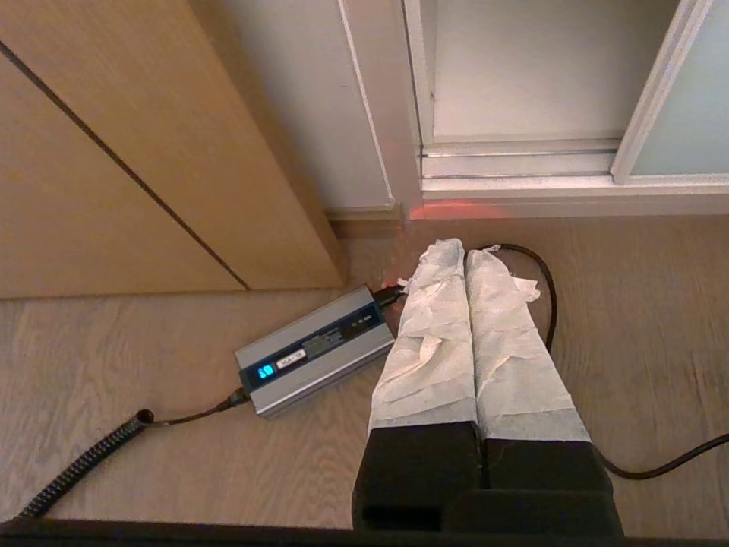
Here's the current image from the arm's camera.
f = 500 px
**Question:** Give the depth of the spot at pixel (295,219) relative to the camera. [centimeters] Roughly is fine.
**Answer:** 62 centimeters

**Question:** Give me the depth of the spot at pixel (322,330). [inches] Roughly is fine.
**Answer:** 29 inches

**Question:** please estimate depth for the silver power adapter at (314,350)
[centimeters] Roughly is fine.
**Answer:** 73 centimeters

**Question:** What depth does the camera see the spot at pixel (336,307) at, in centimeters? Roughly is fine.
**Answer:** 75 centimeters

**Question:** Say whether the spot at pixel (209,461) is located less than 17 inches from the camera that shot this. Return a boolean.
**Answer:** False

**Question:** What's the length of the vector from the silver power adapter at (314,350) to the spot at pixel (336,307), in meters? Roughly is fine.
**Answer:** 0.07 meters

